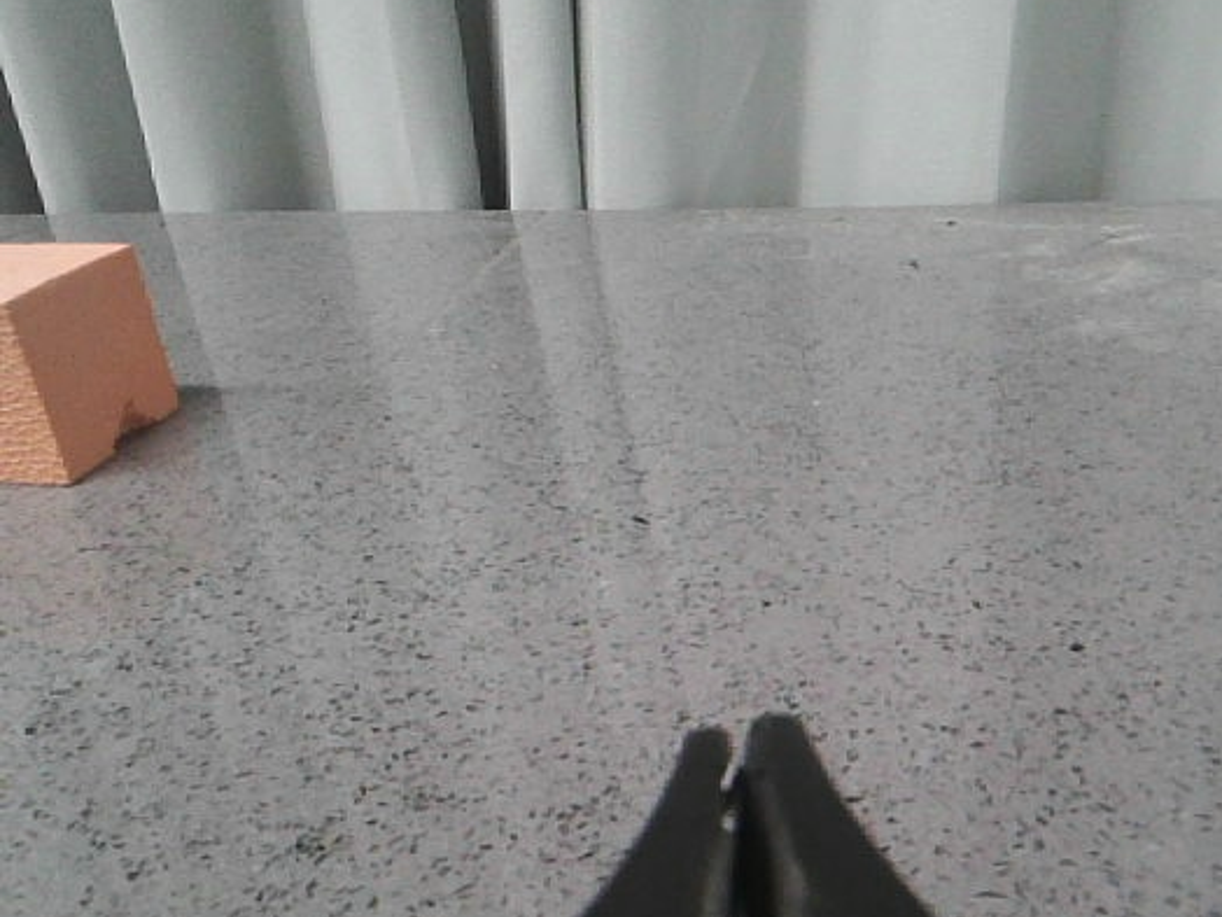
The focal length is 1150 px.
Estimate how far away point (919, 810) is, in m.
0.223
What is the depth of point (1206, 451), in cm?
35.4
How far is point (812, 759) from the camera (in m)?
0.103
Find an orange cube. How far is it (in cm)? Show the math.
Location: (75, 355)
Edge pixels: (89, 243), (89, 472)
Size in pixels = 472 - 243 = 229 px
Physical size ≈ 7.5 cm
Distance = focal length * physical size / size in pixels = 1150 * 7.5 / 229 = 37.7 cm
